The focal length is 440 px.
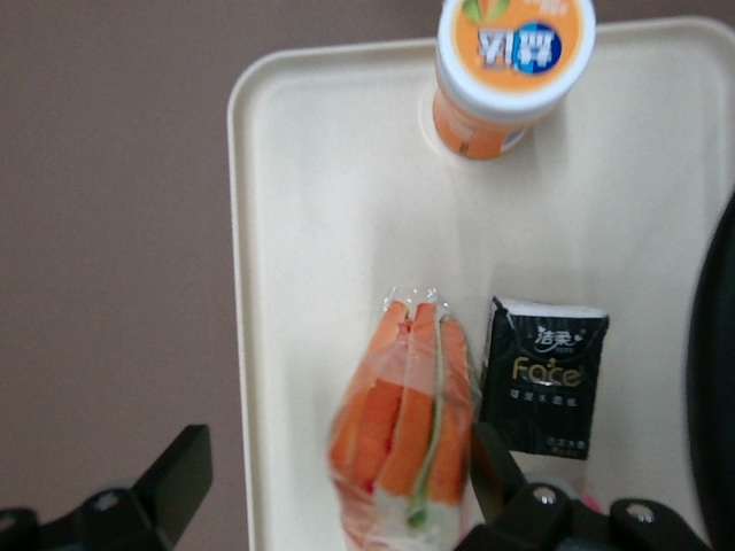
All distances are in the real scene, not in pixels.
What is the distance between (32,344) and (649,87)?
0.376 meters

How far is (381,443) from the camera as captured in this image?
0.147 metres

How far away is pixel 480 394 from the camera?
235mm

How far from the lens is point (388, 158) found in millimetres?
239

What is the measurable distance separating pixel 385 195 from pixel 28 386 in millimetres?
243

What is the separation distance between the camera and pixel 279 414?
0.816 feet

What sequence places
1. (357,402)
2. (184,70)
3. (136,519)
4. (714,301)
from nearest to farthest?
(136,519), (357,402), (714,301), (184,70)

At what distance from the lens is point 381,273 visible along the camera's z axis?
0.242 meters

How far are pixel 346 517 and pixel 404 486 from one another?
25mm

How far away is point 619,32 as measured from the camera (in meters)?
0.225

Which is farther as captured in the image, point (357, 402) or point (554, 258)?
point (554, 258)

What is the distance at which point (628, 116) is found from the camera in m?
0.228

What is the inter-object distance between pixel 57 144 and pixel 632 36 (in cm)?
32.4

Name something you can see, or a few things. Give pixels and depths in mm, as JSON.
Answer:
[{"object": "sandwich", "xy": [404, 432], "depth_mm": 147}, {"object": "orange cup", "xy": [502, 68], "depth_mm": 153}, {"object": "tray", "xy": [310, 231], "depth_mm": 244}, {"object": "small black packet", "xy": [542, 375], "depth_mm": 207}]

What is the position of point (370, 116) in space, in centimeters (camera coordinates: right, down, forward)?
(-0.1, -8.7, 23.9)

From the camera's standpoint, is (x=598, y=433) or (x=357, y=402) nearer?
(x=357, y=402)

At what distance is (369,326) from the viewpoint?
243mm

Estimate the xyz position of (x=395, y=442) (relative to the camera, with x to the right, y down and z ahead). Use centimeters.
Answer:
(0.8, 5.5, 14.6)
